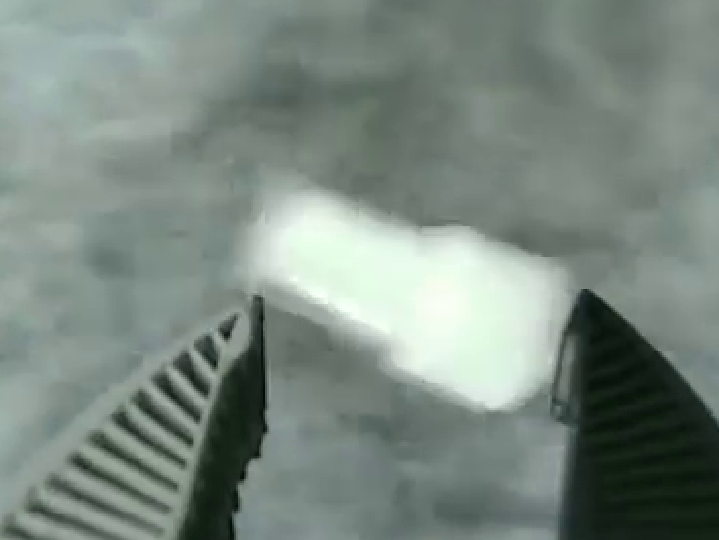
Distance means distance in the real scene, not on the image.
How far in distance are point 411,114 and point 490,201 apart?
0.021 metres

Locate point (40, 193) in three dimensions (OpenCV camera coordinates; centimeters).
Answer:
(-5.5, -1.3, 15.1)

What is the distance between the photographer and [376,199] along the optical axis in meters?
0.157

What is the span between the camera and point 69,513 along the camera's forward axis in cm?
9.2

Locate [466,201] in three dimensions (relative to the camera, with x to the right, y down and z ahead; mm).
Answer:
(19, -12, 160)

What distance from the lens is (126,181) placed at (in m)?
0.153

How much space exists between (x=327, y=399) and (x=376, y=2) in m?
0.070

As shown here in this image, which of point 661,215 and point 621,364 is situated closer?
point 621,364

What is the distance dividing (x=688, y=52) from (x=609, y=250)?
39 mm

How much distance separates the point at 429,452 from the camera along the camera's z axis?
159 mm

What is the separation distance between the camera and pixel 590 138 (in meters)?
0.161

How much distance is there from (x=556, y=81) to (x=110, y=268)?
0.086 m

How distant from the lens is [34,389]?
0.516ft

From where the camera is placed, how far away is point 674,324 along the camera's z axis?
0.169m

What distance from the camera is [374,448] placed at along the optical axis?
158mm

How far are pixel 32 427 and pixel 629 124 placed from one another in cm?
12.0

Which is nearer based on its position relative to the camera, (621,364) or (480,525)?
(621,364)

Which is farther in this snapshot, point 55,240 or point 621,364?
point 55,240

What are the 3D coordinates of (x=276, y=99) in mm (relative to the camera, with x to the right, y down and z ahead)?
(-15, -30, 153)

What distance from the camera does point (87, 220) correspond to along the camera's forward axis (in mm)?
153

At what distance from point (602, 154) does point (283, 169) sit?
58 mm
